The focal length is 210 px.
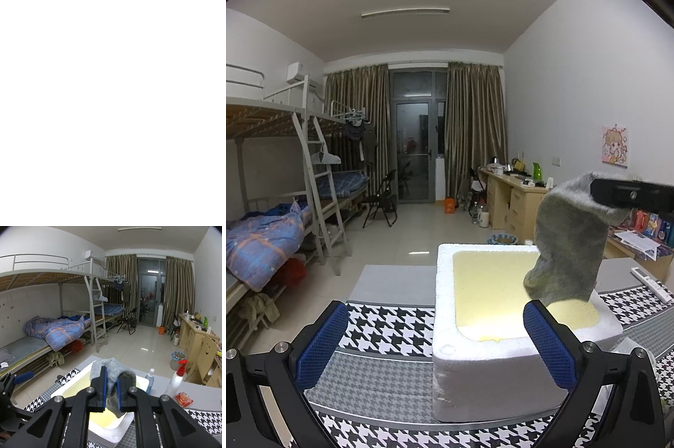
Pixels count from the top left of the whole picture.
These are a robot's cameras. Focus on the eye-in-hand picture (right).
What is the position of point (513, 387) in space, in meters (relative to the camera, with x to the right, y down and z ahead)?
(0.058, 0.138, 0.137)

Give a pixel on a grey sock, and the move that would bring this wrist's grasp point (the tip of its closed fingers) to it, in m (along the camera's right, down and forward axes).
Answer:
[568,241], offset (0.112, -0.031, 0.035)

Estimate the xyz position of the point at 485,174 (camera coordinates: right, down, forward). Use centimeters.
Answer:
(56.7, -79.0, 330.1)

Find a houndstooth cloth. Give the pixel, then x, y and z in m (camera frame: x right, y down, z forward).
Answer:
[385, 320], at (-0.115, 0.175, 0.344)

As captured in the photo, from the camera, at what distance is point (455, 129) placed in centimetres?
349.2

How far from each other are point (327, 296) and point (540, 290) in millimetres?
1681

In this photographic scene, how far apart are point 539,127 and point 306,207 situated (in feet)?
9.203

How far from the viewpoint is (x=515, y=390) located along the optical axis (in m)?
0.140

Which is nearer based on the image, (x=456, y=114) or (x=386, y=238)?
(x=386, y=238)

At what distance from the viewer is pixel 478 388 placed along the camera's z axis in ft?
0.443

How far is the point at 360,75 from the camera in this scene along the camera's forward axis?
9.636 feet

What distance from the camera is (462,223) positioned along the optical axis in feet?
10.014

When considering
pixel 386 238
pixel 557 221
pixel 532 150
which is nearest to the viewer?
pixel 557 221

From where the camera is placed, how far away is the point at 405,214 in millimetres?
3383

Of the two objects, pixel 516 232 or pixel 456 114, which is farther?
pixel 456 114

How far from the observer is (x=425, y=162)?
382.2 centimetres

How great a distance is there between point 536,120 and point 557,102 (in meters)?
0.573

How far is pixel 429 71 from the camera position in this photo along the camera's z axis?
3235 millimetres

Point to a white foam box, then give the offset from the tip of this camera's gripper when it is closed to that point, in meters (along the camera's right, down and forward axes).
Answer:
[489, 379], offset (0.042, 0.074, 0.002)

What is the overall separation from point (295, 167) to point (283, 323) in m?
2.423
